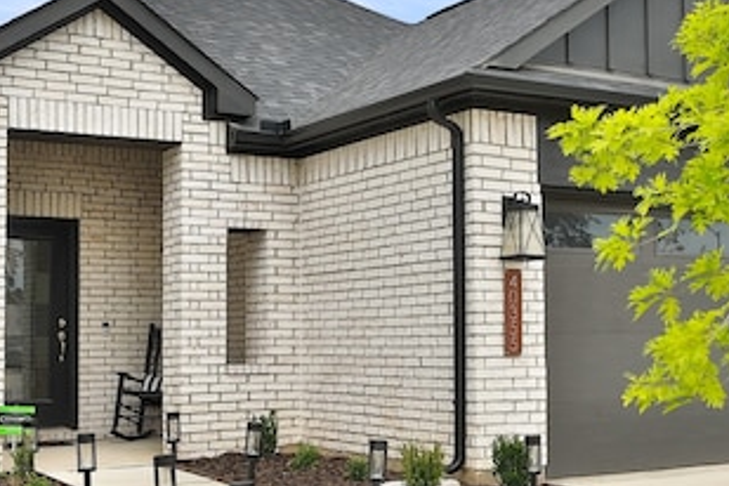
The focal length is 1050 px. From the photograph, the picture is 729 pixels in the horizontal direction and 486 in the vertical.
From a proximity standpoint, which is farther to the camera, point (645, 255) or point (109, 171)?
point (109, 171)

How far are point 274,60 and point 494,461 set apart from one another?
5.99 metres

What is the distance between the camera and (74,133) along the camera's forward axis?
945 centimetres

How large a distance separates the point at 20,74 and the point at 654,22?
18.4 feet

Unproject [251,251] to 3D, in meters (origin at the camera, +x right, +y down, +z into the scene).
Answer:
(-1.11, 0.08, 10.42)

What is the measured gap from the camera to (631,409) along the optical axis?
28.9ft

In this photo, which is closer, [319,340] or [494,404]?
[494,404]

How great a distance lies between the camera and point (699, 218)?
3.45m

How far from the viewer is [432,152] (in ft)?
28.1

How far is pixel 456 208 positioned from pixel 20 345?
5.43 meters

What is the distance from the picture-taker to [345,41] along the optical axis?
13.4 m

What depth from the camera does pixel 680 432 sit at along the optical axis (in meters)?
9.15

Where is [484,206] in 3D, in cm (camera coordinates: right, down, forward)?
(94, -29, 814)

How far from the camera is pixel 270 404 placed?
9.99m

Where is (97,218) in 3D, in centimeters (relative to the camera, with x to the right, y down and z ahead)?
(-278, -26, 1123)

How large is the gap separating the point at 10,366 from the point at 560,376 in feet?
19.4

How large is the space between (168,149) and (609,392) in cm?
467

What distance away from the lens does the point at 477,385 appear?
7942 mm

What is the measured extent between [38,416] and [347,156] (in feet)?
14.2

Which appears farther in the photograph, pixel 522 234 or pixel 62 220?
pixel 62 220

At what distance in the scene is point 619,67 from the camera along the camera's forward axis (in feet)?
30.1
